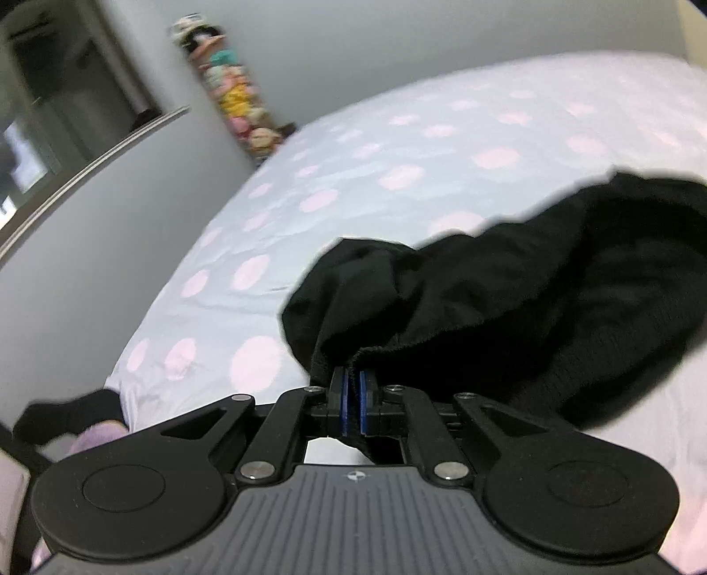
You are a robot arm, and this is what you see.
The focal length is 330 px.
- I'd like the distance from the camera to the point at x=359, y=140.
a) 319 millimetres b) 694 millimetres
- b)
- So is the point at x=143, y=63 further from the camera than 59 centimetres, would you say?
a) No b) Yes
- b)
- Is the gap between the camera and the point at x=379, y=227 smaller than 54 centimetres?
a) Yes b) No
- a)
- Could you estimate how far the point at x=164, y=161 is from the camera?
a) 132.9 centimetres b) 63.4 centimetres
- a)
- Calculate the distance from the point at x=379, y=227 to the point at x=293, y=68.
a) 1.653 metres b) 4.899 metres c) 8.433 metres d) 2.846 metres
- a)
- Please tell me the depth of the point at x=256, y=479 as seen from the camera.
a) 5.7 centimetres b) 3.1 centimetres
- a)
